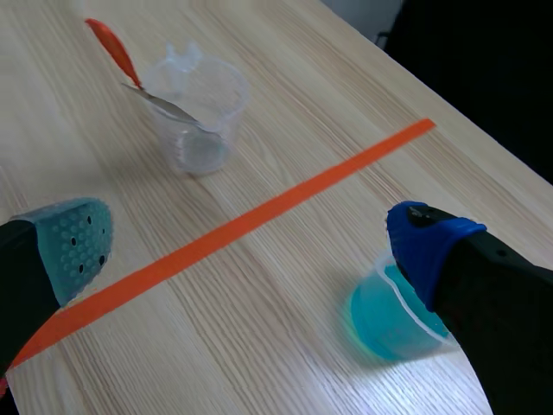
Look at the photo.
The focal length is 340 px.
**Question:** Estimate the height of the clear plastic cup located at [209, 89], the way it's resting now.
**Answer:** It stands 8.5 centimetres high.

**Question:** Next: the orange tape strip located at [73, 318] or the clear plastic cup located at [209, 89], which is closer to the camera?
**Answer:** The orange tape strip is nearer the lens.

